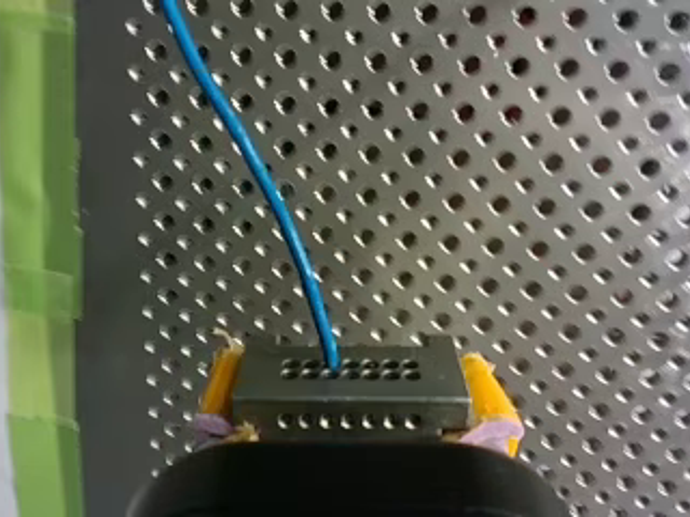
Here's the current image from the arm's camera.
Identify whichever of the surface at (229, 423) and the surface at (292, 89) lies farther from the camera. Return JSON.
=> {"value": "surface at (292, 89)"}
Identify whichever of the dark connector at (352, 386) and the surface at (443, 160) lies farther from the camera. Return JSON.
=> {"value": "surface at (443, 160)"}
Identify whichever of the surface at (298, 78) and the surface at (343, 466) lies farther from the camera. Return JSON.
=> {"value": "surface at (298, 78)"}
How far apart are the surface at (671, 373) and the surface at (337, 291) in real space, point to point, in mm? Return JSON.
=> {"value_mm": 163}
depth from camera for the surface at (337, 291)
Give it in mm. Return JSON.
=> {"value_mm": 322}
